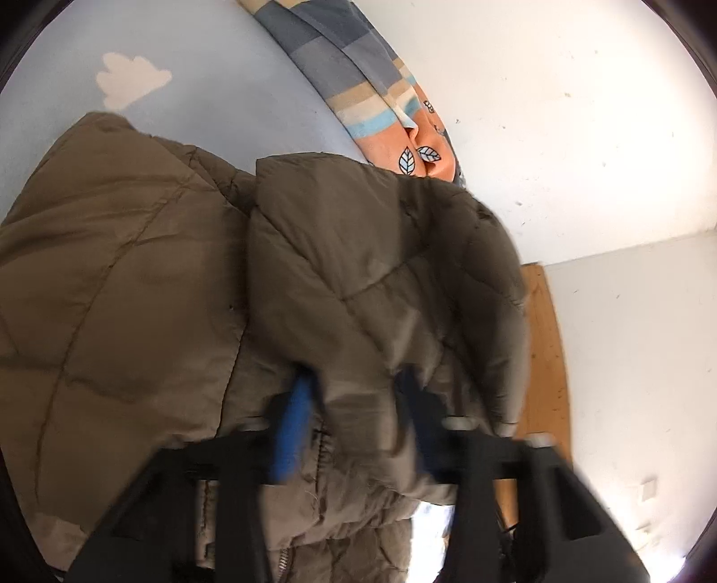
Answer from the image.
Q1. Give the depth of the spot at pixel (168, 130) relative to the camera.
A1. 154 mm

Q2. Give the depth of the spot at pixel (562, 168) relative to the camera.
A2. 770 mm

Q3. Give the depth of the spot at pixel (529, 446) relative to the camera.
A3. 61 mm

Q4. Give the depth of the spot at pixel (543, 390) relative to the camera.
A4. 887 mm

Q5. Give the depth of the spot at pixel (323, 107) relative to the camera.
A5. 377 mm

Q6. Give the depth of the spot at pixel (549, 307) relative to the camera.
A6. 1066 mm

